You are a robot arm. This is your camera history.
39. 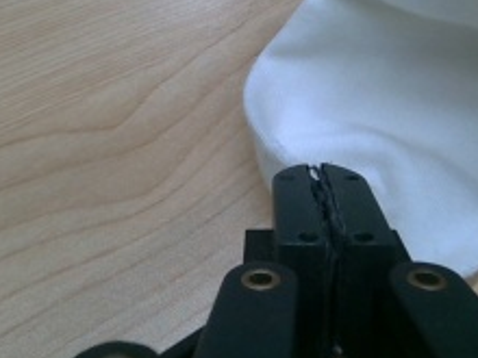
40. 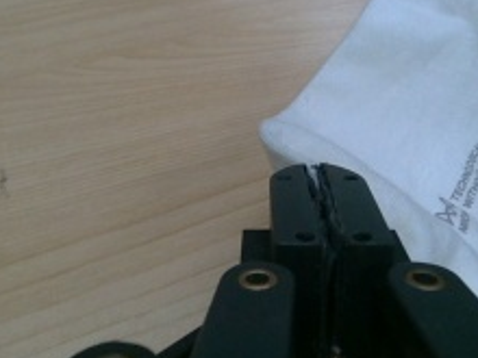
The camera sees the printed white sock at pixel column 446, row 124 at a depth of 14.5 centimetres.
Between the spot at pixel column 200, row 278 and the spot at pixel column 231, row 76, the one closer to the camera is the spot at pixel column 200, row 278.
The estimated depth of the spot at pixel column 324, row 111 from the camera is 14.5 centimetres.
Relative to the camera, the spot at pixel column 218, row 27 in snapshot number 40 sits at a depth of 25.9 centimetres.
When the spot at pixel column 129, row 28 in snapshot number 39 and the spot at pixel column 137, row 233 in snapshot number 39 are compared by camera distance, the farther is the spot at pixel column 129, row 28 in snapshot number 39.
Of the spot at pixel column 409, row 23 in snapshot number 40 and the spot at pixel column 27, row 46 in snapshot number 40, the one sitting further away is the spot at pixel column 27, row 46 in snapshot number 40.
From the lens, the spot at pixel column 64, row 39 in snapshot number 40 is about 25.2 centimetres away.
